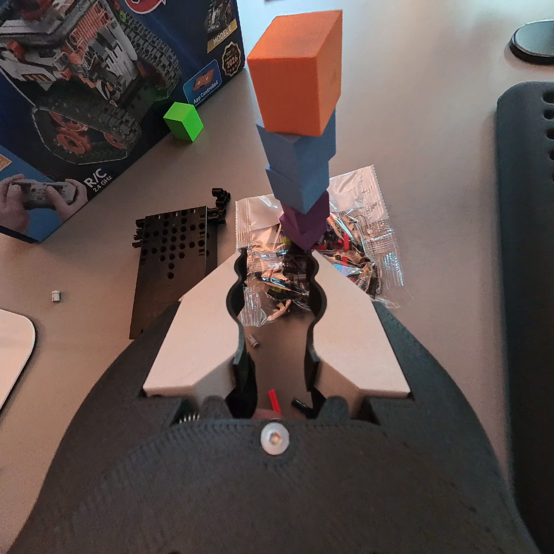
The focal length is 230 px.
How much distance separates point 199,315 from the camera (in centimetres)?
8.6

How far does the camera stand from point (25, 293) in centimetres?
22.1

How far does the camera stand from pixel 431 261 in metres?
0.178

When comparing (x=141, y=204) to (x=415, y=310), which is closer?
(x=415, y=310)

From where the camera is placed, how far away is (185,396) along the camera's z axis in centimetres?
6.2

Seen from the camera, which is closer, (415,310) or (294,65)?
(294,65)

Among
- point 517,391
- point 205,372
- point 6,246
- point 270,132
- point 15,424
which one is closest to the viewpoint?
point 205,372

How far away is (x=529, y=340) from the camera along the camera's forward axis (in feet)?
0.461

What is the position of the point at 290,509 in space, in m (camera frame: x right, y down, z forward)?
(0.002, 0.040, 0.040)

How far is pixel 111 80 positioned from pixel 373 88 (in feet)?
0.830

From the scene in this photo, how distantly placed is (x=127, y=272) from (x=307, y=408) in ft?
0.630

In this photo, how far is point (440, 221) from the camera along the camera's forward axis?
0.188 meters

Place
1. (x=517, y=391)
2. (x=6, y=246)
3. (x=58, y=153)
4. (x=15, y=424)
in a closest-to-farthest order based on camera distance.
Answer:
(x=517, y=391)
(x=15, y=424)
(x=58, y=153)
(x=6, y=246)

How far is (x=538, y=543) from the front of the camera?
11.2 centimetres

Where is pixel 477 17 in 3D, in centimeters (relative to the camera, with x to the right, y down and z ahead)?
(22.8, -29.4, 26.3)

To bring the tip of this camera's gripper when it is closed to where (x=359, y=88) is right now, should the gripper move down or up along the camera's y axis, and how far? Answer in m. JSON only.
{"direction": "up", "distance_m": 0.189}

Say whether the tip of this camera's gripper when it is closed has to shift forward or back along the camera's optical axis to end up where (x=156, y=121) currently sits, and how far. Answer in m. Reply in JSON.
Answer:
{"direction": "forward", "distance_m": 0.100}

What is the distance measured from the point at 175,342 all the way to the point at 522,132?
0.286 meters

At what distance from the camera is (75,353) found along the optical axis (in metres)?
0.193

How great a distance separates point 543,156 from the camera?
17.1 centimetres

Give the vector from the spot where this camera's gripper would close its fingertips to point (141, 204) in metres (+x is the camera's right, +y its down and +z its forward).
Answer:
(-0.140, -0.059, 0.088)

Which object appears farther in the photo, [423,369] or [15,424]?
[15,424]

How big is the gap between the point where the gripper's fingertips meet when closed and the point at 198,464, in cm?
11.9

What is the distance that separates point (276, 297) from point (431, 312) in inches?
4.38

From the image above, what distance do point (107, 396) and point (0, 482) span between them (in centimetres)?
22.0

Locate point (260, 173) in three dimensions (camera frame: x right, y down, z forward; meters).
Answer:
(-0.017, -0.103, 0.232)

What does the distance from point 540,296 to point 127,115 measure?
363 millimetres
